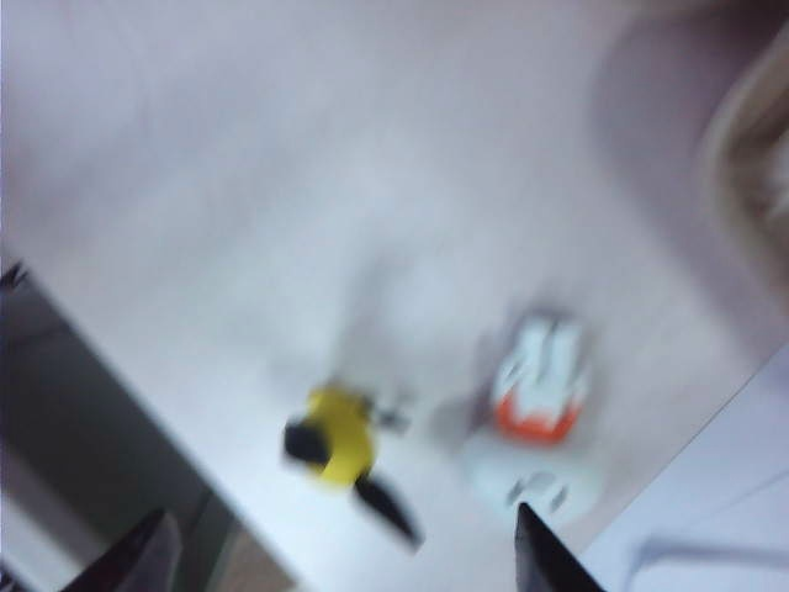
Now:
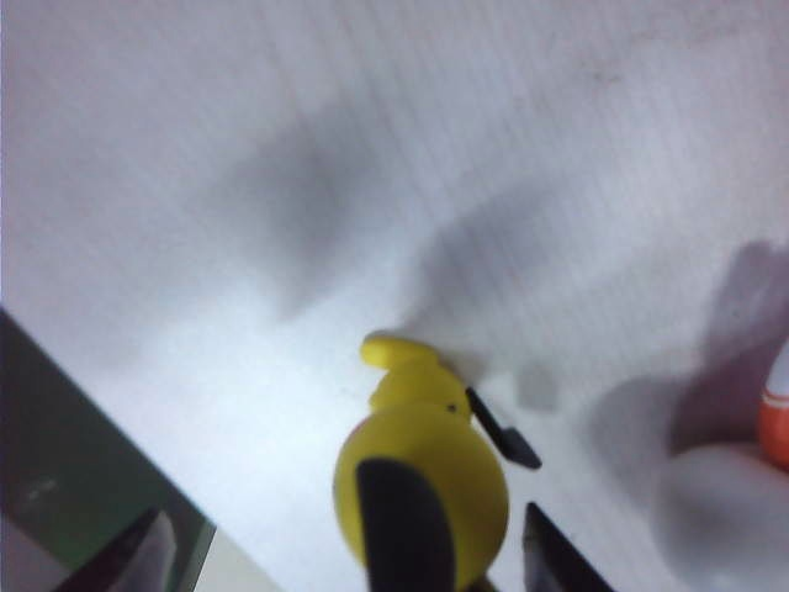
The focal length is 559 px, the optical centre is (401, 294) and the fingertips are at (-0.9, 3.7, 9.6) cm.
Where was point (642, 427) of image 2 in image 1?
[456, 422]
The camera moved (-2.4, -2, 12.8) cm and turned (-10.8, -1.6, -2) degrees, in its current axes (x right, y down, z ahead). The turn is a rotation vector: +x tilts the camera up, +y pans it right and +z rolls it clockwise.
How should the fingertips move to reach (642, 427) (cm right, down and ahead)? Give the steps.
Same point in image 1: (456, 422)
Lens distortion: small
With the camera's turn undone = (456, 422) rotated by (10.8, 1.6, 2) degrees = (468, 317)
Shift in x = 468 - 642 = -174 px
Pixels from centre = 468 - 401 = 67 px
Depth = (focal length * move right - pixels from centre * move ahead) / shift = (559 * (-2.4) - 67 * 12.8) / (-174) = (-1341.6 - 857.6) / (-174) = -2199.2 / (-174) = 12.6 cm
Right of the camera = (x - centre x) * depth / focal length = (642 - 401) * 12.6 / 559 = 5.4 cm
Down from the camera = (y - centre y) * depth / focal length = (427 - 294) * 12.6 / 559 = 3.0 cm
From the fingertips = (right, down, depth) - fingertips = (5.4, 3.0, 12.6) - (-0.9, 3.7, 9.6) = (6.3, -0.7, 3.0) cm
Between the fingers? no
